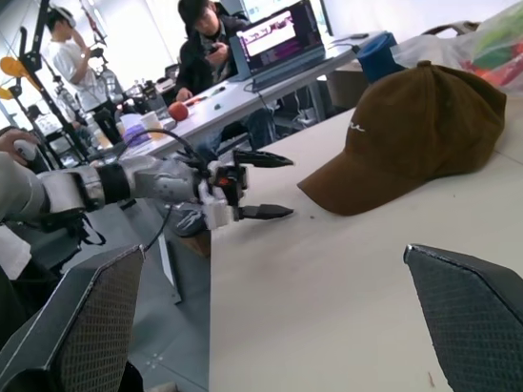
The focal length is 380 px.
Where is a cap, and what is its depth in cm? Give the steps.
Location: (430, 121)
Endpoints: (379, 80), (418, 185)
Size in the image = √((418 - 379)² + (185 - 80)²) = 112 px
True size ≈ 14.2 cm
Distance = focal length × true size / size in the image = 380 × 14.2 / 112 = 48.2 cm
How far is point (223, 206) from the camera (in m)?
0.501
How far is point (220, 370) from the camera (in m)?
0.376
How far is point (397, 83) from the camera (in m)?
0.453
